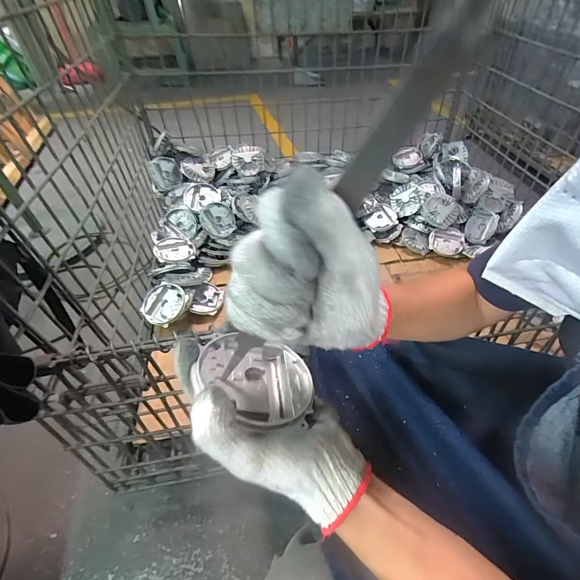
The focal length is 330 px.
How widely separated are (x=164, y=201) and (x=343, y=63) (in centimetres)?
79.2

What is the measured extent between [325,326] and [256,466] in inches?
4.38

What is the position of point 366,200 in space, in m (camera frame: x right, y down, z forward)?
(0.256, -0.298, 1.064)

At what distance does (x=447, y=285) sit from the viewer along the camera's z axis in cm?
34.2

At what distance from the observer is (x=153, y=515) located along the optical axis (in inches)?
29.49

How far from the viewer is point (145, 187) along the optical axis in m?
1.11

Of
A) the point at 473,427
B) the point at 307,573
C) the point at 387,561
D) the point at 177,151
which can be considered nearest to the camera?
the point at 387,561

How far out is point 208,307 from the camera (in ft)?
3.06

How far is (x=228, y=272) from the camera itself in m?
1.04

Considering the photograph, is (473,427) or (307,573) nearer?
(307,573)

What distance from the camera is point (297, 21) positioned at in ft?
3.27

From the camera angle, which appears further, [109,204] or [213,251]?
[213,251]

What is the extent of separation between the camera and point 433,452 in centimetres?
35.3

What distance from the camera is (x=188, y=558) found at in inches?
27.34

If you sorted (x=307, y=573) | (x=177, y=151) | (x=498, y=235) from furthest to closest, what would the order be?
(x=177, y=151)
(x=498, y=235)
(x=307, y=573)

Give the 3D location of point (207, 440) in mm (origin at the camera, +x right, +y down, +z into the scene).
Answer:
(-56, 103, 240)

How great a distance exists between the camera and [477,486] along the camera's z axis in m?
0.33

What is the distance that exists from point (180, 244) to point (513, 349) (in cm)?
90.6

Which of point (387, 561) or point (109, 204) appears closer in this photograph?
point (387, 561)

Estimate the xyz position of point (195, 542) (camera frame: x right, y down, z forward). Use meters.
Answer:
(-0.186, 0.508, 0.710)

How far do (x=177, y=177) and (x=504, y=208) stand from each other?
3.549 feet

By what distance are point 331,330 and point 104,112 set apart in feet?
3.19

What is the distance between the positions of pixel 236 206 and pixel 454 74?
945 millimetres
